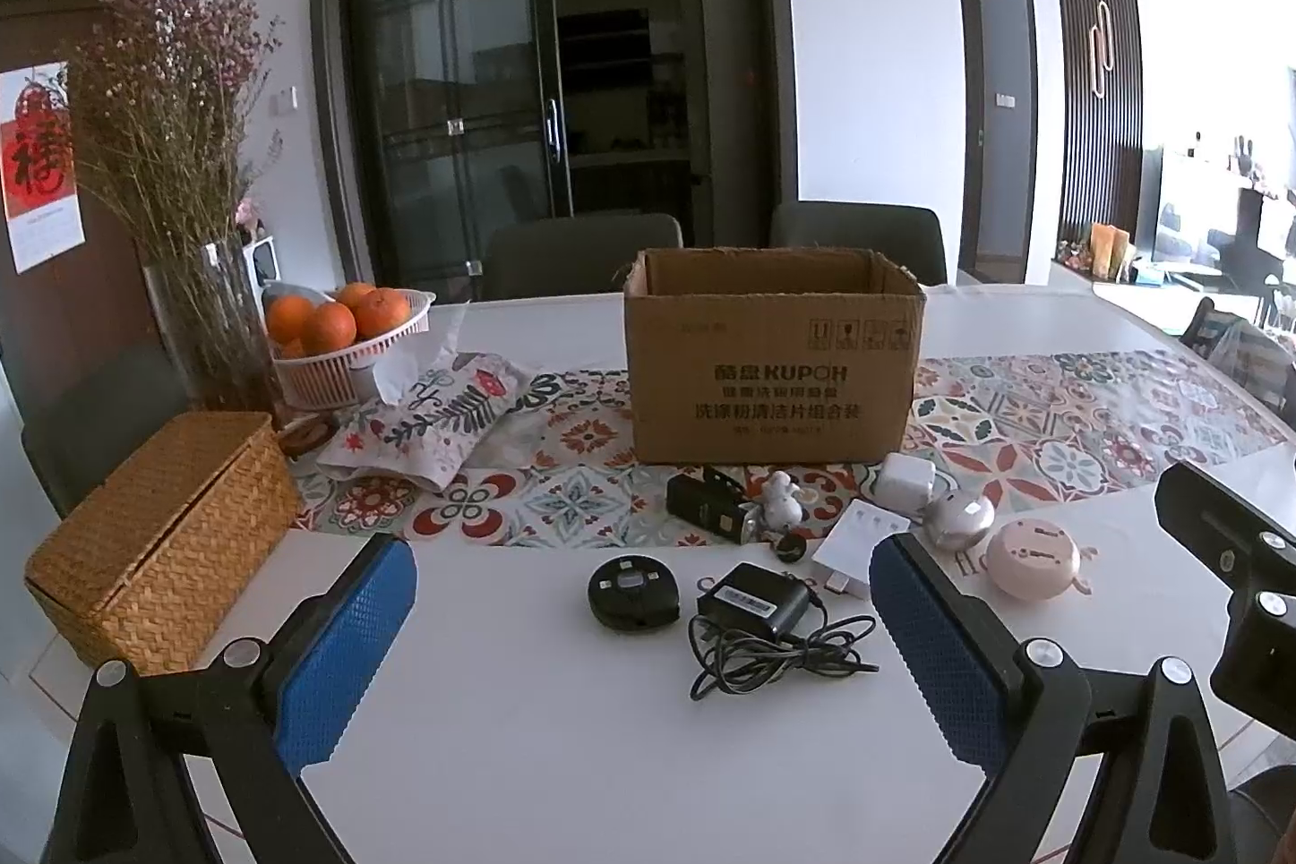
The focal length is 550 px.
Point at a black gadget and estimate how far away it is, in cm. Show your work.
Pixel: (630, 591)
Edges: (588, 599), (676, 587)
Apparent size = √((676 - 588)² + (599 - 587)²) = 89 px
True size ≈ 5.3 cm
Depth = focal length · true size / apparent size = 550 · 5.3 / 89 = 32.8 cm
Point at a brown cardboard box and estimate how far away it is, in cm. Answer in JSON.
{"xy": [760, 356], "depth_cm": 40.1}
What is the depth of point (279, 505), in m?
0.390
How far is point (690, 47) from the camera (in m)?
1.595
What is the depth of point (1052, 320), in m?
0.705
